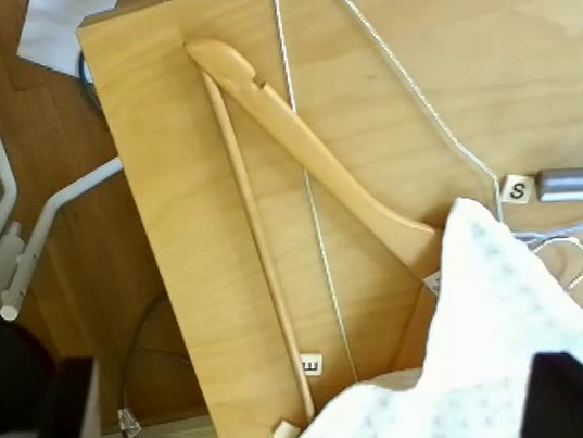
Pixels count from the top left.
Query: If you measured from the camera, would pixel (446, 40) or pixel (42, 4) be closer?
A. pixel (42, 4) B. pixel (446, 40)
Result: B.
Query: How much distance lies between pixel (42, 4) and pixel (300, 255), point to point?
A. 0.811 metres B. 0.421 metres
Result: A.
Query: what depth is pixel (473, 92) at
A. 0.514 metres B. 0.264 metres C. 1.953 metres D. 1.002 metres
Result: A.
